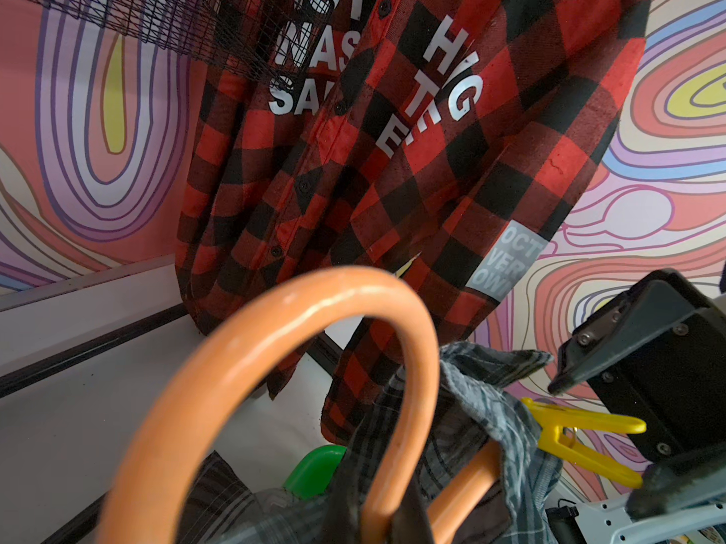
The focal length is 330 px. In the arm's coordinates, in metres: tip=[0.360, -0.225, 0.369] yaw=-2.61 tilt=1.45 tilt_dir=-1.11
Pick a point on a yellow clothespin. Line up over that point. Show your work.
Yellow clothespin: at (554, 418)
Where the gripper would land: (356, 481)
Gap right in the picture ≈ 0.096 m
Gap up in the picture ≈ 0.045 m
Picture right, in the arm's axes = (cos(yaw), sin(yaw)) = (cos(-2.61), sin(-2.61)) = (-0.862, -0.507)
Picture up, in the arm's axes = (-sin(yaw), cos(yaw)) = (0.507, -0.862)
Move = gap right × picture right + gap up × picture up = 0.096 × (-0.862, -0.507) + 0.045 × (0.507, -0.862) = (-0.060, -0.087) m
New position = tip + move = (0.360, -0.225) + (-0.060, -0.087) = (0.300, -0.312) m
Distance to move = √((-0.060)² + (-0.087)²) = 0.106 m
Already lined up (within 0.02 m)? 0.106 ≥ 0.02, so no
